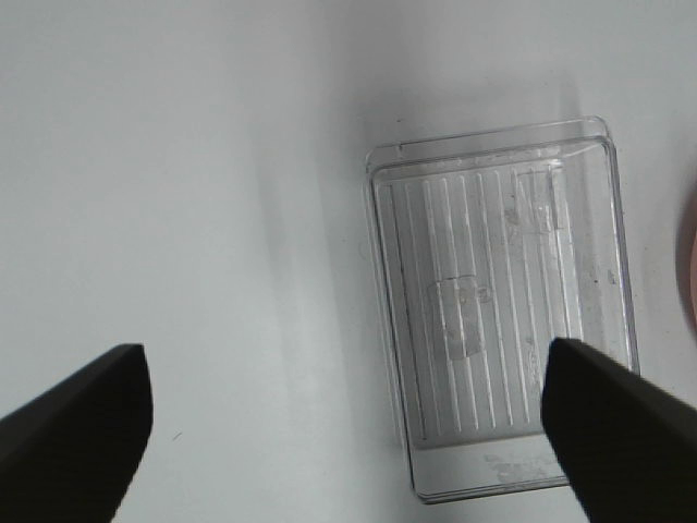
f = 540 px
How far is pixel (389, 396) from pixel (245, 240) (cm)? About 13.5cm apart.
am i right that pixel (139, 457) is further from camera than pixel (389, 396)
True or false? false
How far off is pixel (439, 23) from whoever took this picture (cm)? Depth: 33.5cm.
Estimate depth: pixel (245, 240). I need it in cm. That's 33.7cm.
How far away does pixel (300, 35) sit from the point where this was shot (cm)? About 33.3cm from the camera.
Is the gap between the camera and pixel (572, 43) smaller than 20cm? True or false? false
